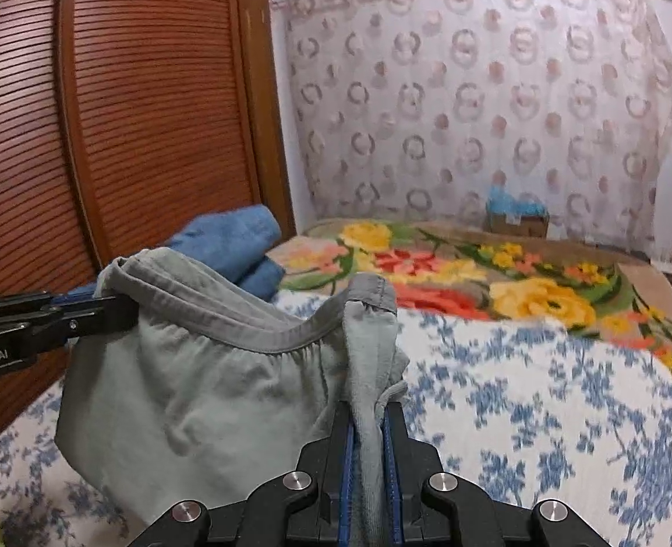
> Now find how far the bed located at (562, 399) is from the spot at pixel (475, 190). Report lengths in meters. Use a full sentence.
The distance separating the spot at pixel (475, 190) and the bed located at (562, 399) is roughly 1.87 metres.
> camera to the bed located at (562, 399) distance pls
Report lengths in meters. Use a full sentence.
Measured from the camera, the bed located at (562, 399) is 0.25 metres away.
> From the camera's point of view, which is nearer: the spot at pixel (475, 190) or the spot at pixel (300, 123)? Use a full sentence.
Between the spot at pixel (475, 190) and the spot at pixel (300, 123), the one closer to the camera is the spot at pixel (475, 190).
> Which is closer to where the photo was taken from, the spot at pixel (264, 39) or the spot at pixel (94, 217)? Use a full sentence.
Comparing the spot at pixel (264, 39) with the spot at pixel (94, 217), the nearer to the camera is the spot at pixel (94, 217).
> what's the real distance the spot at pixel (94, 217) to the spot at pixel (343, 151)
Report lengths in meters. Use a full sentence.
The real-world distance between the spot at pixel (94, 217) and the spot at pixel (343, 151) is approximately 1.67 metres.
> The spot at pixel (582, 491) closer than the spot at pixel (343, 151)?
yes
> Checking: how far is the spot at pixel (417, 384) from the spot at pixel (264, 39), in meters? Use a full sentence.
The spot at pixel (417, 384) and the spot at pixel (264, 39) are 2.35 metres apart.
